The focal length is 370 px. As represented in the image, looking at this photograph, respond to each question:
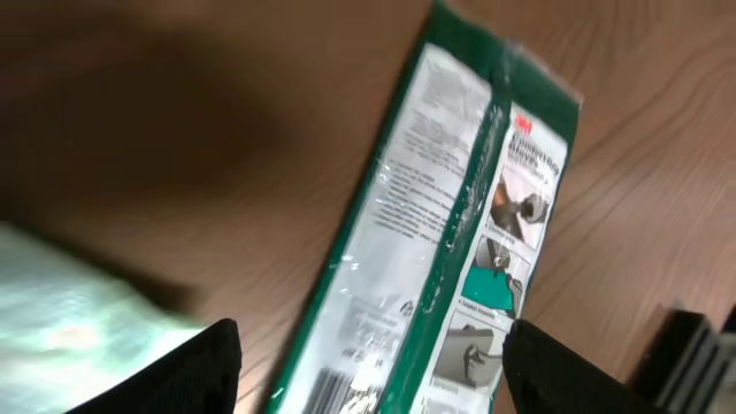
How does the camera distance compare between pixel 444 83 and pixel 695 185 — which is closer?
pixel 444 83

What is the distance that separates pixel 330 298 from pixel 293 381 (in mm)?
44

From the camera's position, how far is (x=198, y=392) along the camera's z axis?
0.249 ft

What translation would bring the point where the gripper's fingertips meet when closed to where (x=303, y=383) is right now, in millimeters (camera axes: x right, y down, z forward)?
(-33, 55, 93)

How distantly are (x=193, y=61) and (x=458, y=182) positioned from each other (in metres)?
0.159

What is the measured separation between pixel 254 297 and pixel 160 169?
0.077 metres

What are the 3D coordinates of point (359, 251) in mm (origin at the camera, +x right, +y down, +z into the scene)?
(-6, 24, 207)

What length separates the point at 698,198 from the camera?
349mm

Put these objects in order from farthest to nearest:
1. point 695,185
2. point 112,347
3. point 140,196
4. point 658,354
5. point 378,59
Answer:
point 695,185 → point 658,354 → point 378,59 → point 140,196 → point 112,347

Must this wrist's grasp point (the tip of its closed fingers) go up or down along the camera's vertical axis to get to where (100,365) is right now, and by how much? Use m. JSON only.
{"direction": "down", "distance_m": 0.031}

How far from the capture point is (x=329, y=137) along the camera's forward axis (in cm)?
21.0

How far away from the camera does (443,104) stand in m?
0.234

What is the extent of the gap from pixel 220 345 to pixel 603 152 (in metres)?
0.318

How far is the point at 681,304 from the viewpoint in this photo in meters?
0.331

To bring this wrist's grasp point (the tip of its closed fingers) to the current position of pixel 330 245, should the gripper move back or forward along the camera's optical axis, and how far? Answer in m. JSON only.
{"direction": "forward", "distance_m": 0.112}

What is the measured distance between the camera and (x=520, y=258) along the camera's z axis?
24.3 cm

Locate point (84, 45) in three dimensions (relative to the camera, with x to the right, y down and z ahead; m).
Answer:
(-0.130, -0.073, 0.167)

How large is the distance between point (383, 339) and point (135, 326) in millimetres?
118

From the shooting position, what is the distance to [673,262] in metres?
0.329

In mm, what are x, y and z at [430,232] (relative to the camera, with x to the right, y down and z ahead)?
(35, 15, 219)

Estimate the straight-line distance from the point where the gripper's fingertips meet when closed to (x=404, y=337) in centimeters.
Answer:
12.0

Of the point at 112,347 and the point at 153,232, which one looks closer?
the point at 112,347

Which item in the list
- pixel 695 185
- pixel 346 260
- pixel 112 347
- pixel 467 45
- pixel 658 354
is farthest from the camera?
pixel 695 185

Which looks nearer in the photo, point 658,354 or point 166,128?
point 166,128

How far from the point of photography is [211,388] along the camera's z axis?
0.266 ft

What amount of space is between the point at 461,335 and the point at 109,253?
188 mm

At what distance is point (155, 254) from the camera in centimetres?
17.4
